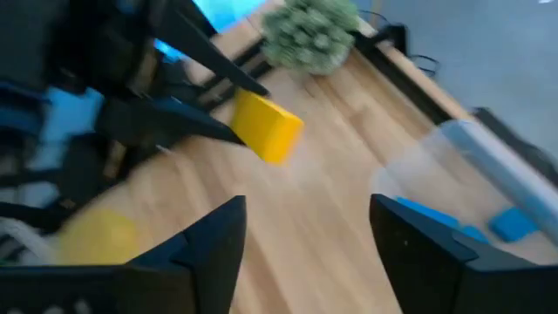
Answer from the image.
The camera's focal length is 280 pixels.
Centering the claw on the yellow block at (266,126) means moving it 2 centimeters to the left and 1 centimeter up.
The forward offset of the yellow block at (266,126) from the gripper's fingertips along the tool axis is 7 centimeters.
